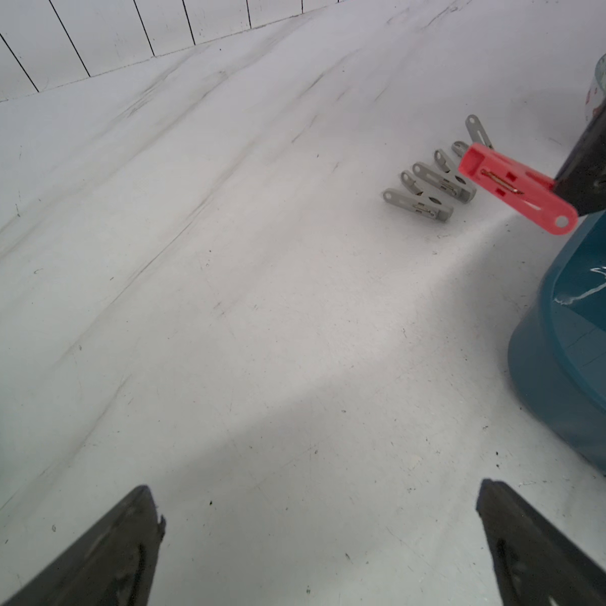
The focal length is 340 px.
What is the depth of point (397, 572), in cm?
17.1
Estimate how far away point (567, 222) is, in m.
0.118
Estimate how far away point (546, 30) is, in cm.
40.3
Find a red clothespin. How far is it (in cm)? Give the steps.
Position in the image: (521, 186)
Endpoints: (468, 150), (577, 223)
Size in the image = sqrt((577 - 468)^2 + (223 - 150)^2) = 131 px
True size: about 4.4 cm
Depth = focal length * true size / size in the image = 340 * 4.4 / 131 = 11.4 cm
